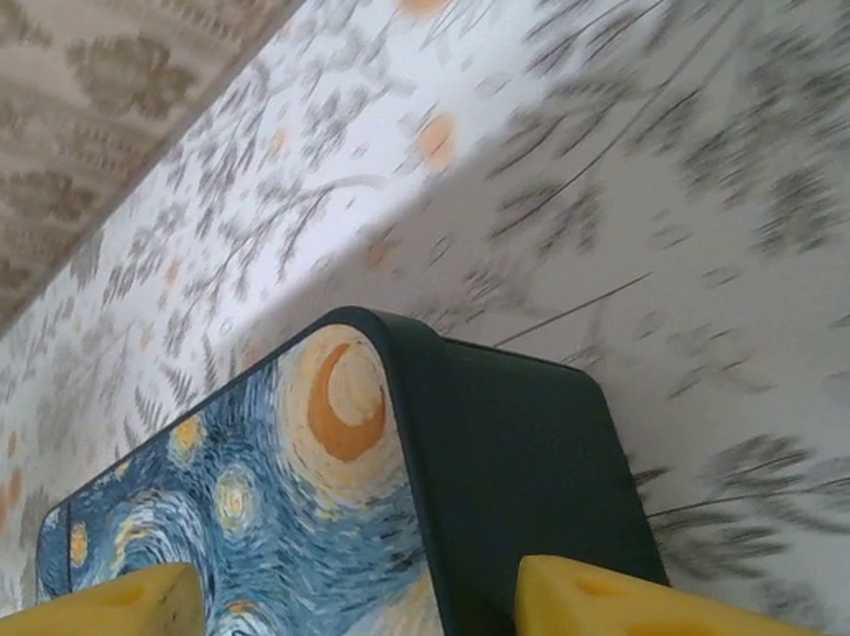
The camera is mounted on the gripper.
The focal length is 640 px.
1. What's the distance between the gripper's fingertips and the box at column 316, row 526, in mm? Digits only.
20
